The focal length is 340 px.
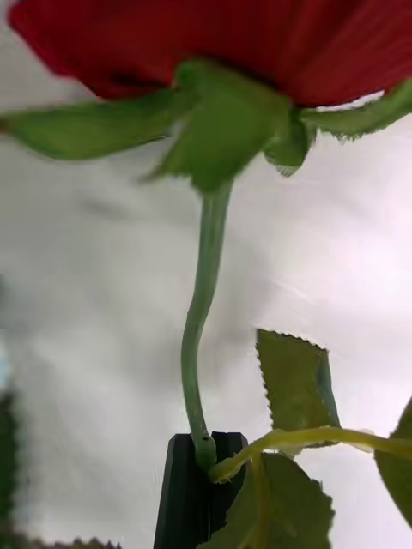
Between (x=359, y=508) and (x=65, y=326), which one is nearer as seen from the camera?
(x=65, y=326)

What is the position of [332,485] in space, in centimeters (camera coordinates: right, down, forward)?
(5.5, 8.8, 13.9)

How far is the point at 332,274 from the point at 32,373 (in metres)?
0.10

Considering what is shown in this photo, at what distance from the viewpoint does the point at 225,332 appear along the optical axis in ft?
0.36

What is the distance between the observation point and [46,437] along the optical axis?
0.368 ft

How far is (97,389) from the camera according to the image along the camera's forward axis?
0.11 metres

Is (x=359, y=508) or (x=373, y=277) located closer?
(x=373, y=277)

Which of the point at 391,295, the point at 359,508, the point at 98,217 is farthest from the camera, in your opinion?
the point at 359,508

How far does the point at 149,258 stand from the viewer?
101mm

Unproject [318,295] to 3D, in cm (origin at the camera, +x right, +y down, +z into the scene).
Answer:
(3.9, 0.7, 11.3)

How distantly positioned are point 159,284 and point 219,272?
19 mm

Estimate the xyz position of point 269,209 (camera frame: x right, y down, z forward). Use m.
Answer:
(0.021, -0.020, 0.102)

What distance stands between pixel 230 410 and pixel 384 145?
0.330ft

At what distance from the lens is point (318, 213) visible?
0.10m

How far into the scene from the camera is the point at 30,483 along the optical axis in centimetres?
11.6

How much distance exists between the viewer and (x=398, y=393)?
5.13 inches

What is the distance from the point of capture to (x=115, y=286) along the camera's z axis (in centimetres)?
10.1

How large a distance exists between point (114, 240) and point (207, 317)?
0.04 meters

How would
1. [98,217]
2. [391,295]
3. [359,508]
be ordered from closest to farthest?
[98,217], [391,295], [359,508]

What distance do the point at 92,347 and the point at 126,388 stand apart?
18mm

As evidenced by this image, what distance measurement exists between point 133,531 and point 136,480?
0.03m

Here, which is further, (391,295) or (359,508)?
(359,508)

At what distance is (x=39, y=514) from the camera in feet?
0.40
